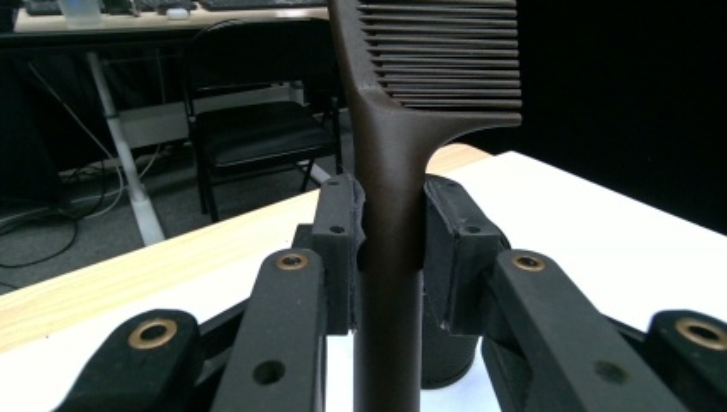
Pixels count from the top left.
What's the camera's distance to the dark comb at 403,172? From the lens, the dark comb at 403,172 is about 10.0 cm away.
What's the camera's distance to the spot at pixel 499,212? From the lens, the spot at pixel 499,212 is about 44.1 cm away.
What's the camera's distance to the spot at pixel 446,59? From the lens, the spot at pixel 446,59 is about 10.4 cm away.
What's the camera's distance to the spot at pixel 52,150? From the lens, the spot at pixel 52,150 is about 146.3 cm away.
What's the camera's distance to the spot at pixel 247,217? From the lens, the spot at pixel 247,217 is about 44.7 cm away.
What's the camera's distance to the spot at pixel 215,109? From the lens, the spot at pixel 215,109 is about 140.3 cm away.
